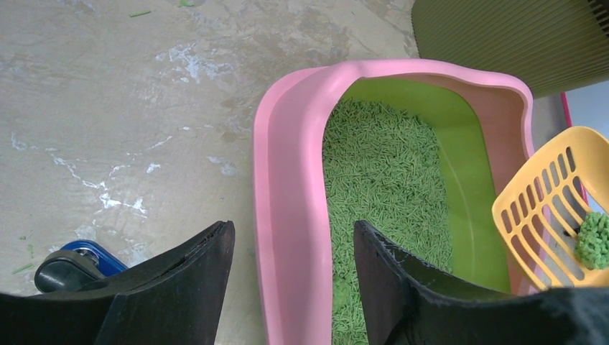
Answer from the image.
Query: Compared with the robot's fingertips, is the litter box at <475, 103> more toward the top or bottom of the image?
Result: top
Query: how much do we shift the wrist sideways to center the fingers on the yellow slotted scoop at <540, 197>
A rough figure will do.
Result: right by 17cm
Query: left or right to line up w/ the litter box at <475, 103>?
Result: right
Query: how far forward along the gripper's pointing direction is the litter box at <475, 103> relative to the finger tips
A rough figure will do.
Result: 21cm
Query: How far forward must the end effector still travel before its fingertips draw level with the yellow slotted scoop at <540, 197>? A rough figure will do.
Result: 5cm
